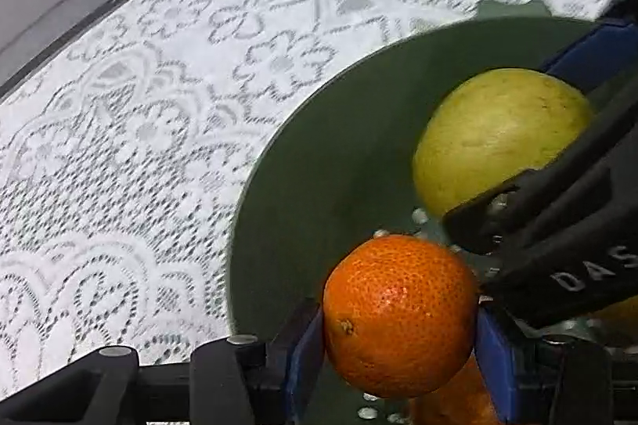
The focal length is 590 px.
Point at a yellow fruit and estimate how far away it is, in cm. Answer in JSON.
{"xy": [504, 122], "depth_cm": 18.1}
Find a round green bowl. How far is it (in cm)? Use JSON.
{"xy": [330, 181], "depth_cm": 22.2}
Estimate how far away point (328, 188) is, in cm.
22.2
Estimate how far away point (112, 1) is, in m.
1.341
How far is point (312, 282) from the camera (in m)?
0.208
